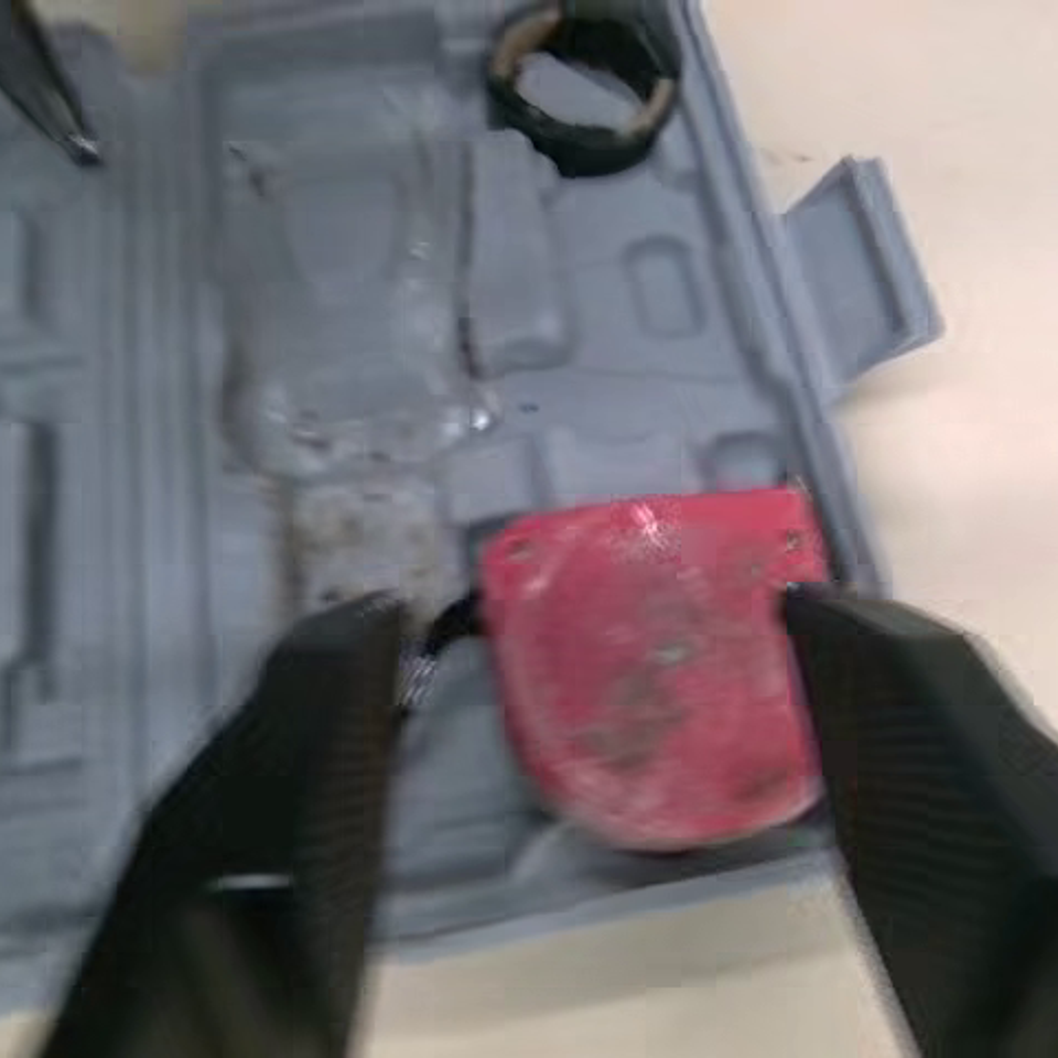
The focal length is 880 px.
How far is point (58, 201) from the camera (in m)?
0.195
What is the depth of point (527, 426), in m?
0.175
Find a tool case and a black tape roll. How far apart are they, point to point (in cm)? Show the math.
Tool case: at (76, 589), depth ≈ 16.1 cm
Black tape roll: at (620, 38), depth ≈ 20.4 cm
Offset in the image plane ≈ 16.4 cm
Depth offset = 20.4 - 16.1 = 4.3 cm
Total distance = √(offset in the image plane² + depth offset²) = √(16.4² + 4.3²) = 17.0 cm
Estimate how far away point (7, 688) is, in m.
0.156
